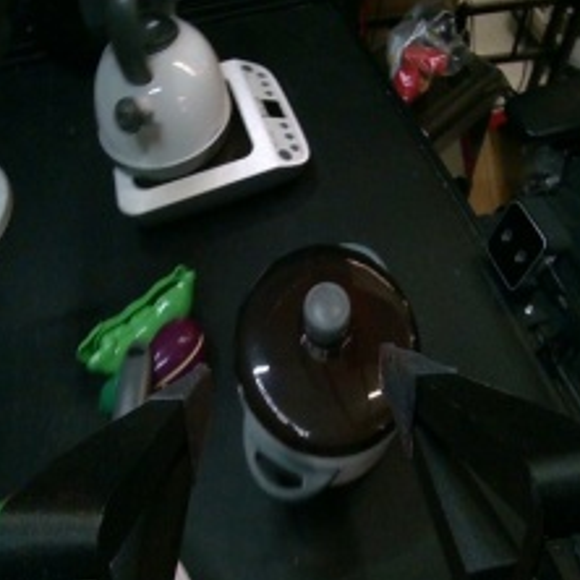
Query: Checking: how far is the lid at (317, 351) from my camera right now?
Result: 24.0 cm.
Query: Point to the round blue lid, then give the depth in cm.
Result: No round blue lid visible.
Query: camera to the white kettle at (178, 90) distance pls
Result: 36.3 cm.
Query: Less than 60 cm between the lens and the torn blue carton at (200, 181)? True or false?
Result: Torn blue carton not found.
